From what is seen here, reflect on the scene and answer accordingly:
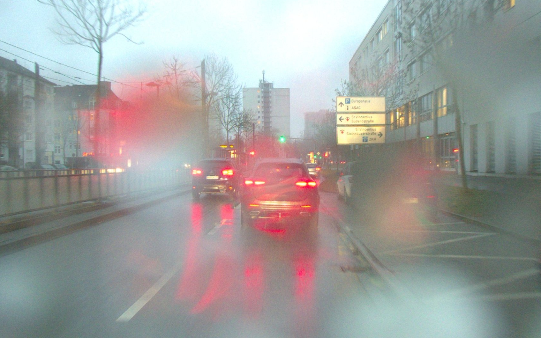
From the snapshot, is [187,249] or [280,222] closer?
[187,249]

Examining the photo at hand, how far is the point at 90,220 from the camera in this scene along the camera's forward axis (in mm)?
12486

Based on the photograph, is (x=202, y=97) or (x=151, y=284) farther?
(x=202, y=97)

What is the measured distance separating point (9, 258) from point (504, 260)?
7692 mm

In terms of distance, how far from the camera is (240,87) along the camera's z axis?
42273 millimetres

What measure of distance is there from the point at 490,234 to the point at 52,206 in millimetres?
9477

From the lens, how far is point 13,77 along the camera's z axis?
30.7m

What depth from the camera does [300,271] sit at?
11214 millimetres

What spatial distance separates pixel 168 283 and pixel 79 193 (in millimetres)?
8002

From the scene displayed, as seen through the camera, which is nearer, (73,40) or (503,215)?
(503,215)

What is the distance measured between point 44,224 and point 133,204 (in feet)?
18.2

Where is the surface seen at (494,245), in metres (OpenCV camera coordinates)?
(3.91, 1.28, 8.92)

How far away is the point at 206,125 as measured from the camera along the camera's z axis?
36677 mm

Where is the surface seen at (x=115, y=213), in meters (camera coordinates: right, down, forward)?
(-4.26, 1.17, 14.25)

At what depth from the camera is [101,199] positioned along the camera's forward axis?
15.3 m

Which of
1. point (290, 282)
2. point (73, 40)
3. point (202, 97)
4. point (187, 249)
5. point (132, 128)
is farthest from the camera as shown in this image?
point (132, 128)

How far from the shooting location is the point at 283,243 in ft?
36.9

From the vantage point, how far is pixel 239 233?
1130 cm

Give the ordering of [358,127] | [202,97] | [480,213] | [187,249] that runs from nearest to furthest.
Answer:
1. [187,249]
2. [480,213]
3. [358,127]
4. [202,97]

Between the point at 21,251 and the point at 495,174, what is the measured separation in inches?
1073

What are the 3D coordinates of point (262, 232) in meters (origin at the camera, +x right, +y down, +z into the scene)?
(-0.18, 1.33, 11.27)

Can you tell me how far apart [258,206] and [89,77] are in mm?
8340

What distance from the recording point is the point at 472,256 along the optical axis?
8101 mm
